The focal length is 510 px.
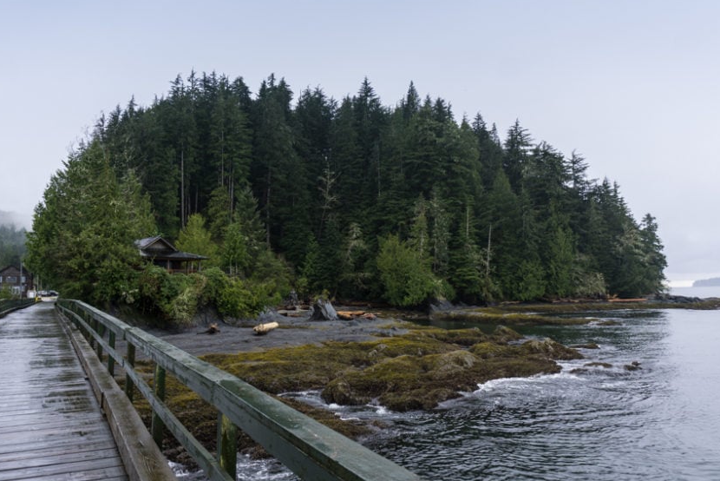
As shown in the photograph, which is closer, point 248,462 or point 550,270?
point 248,462

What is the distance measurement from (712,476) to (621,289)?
3047 inches

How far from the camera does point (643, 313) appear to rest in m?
59.1

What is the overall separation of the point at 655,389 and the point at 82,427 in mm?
18991

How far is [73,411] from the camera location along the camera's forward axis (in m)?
6.29

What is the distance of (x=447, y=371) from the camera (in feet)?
59.6

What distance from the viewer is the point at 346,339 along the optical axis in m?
28.5

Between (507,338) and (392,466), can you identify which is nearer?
(392,466)

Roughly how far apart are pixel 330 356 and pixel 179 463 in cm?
1143

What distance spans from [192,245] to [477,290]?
36.0m

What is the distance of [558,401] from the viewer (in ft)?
52.9

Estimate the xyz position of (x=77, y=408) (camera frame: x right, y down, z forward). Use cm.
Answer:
(-366, 217, 646)

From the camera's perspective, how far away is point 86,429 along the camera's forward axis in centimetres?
553

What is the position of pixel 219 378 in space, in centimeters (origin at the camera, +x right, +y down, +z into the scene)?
(-74, 73, 267)

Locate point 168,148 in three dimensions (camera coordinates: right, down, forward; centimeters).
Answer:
(-2777, -1341, 7262)

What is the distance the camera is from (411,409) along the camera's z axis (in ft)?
46.5

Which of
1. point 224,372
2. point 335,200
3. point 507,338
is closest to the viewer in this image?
point 224,372

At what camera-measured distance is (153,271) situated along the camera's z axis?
104 ft

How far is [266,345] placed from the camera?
2490 cm

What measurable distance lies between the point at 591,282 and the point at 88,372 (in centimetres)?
7846

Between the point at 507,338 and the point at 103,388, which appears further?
the point at 507,338

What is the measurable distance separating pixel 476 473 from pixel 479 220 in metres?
66.5

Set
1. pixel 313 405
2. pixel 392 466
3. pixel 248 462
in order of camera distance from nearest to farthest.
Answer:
pixel 392 466 < pixel 248 462 < pixel 313 405
